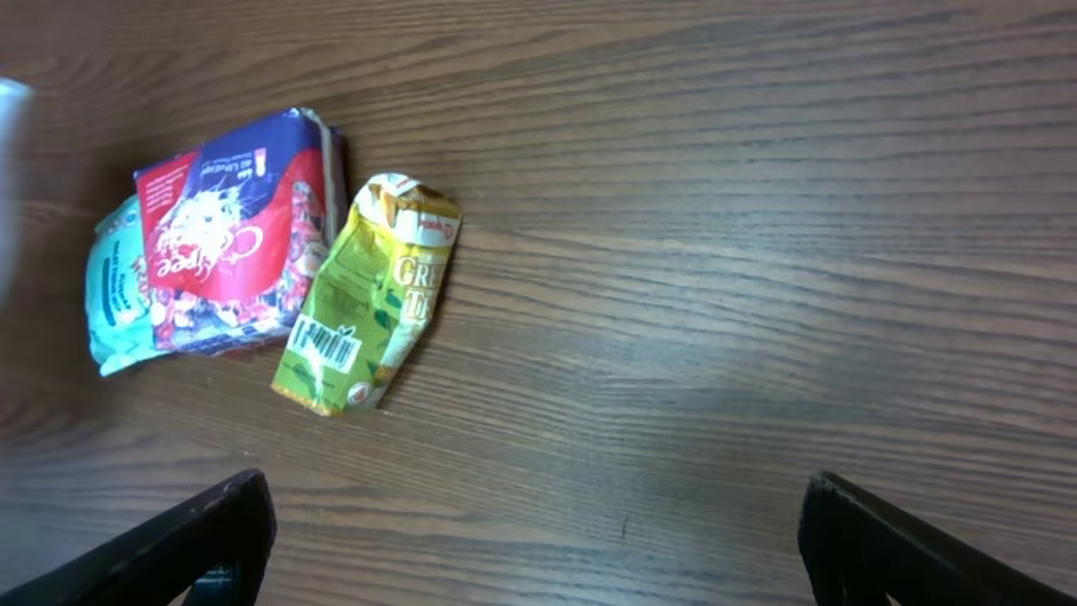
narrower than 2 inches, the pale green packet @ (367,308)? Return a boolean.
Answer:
false
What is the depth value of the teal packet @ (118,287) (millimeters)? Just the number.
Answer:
362
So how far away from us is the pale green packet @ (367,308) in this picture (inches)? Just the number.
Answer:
11.6
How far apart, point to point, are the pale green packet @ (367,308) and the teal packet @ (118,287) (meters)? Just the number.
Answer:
0.200
